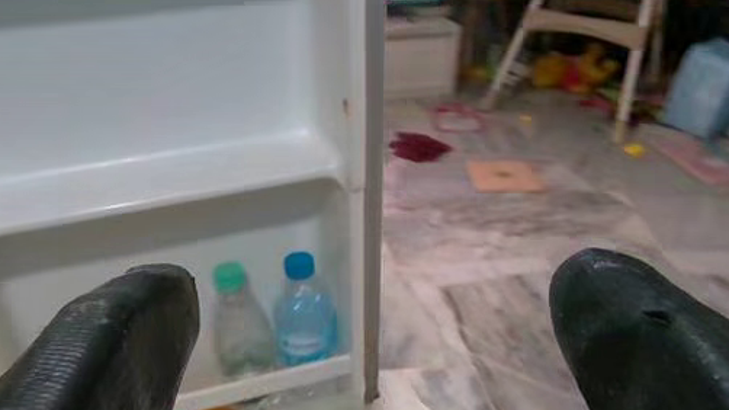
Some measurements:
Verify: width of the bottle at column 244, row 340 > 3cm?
Yep
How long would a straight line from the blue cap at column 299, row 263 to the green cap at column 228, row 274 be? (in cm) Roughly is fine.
7
